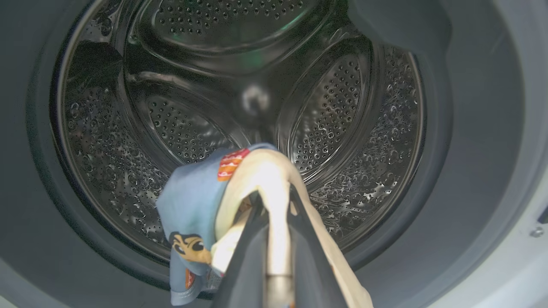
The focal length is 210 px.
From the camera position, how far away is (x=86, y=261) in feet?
0.544

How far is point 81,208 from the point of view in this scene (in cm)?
18.8

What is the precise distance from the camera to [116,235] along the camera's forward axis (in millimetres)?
205

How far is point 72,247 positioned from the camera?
0.529 feet

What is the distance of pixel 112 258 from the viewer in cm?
18.7

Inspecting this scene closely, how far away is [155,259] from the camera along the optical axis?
215 millimetres

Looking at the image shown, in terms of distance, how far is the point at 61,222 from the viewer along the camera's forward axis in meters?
0.161
